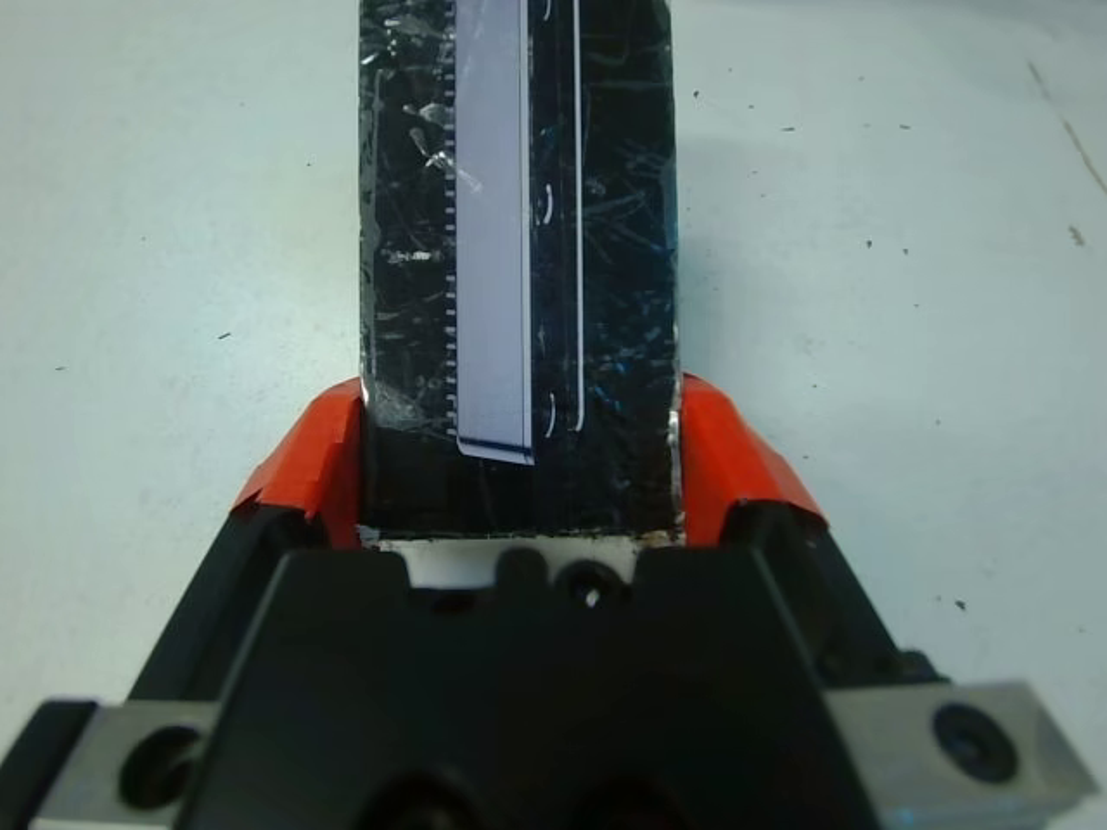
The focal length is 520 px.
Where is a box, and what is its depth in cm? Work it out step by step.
Location: (521, 372)
Edge pixels: (363, 269), (676, 266)
Size in pixels = sqrt((676 - 363)^2 + (269 - 266)^2) = 313 px
True size ≈ 6.2 cm
Distance = focal length * true size / size in pixels = 520 * 6.2 / 313 = 10.3 cm
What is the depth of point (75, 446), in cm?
13.2
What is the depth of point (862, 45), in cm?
17.2
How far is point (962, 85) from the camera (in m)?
0.165
